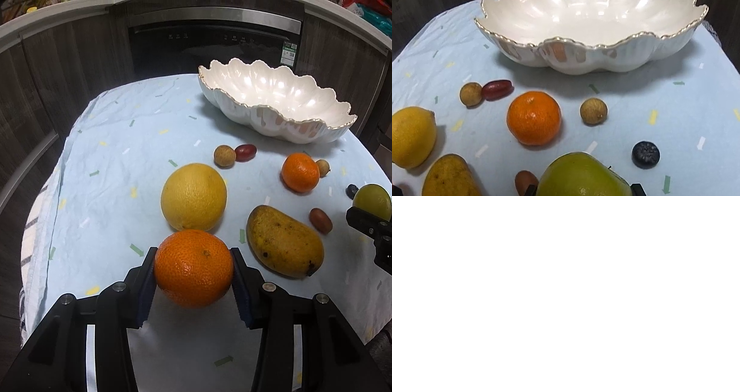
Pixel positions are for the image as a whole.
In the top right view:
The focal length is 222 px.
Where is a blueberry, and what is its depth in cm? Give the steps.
Location: (646, 154)
Edge pixels: (631, 155), (660, 155)
Size in the image = 660 - 631 = 29 px
True size ≈ 2.2 cm
Distance from the camera = focal length × true size / size in the image = 222 × 2.2 / 29 = 16.8 cm
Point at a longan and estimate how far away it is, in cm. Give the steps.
Location: (593, 111)
Edge pixels: (579, 112), (607, 112)
Size in the image = 607 - 579 = 28 px
True size ≈ 2.4 cm
Distance from the camera = focal length × true size / size in the image = 222 × 2.4 / 28 = 19.0 cm
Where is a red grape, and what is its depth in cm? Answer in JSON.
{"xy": [497, 89], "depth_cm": 21.3}
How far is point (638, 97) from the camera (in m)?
0.207
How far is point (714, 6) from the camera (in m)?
0.403
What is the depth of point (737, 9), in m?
0.372
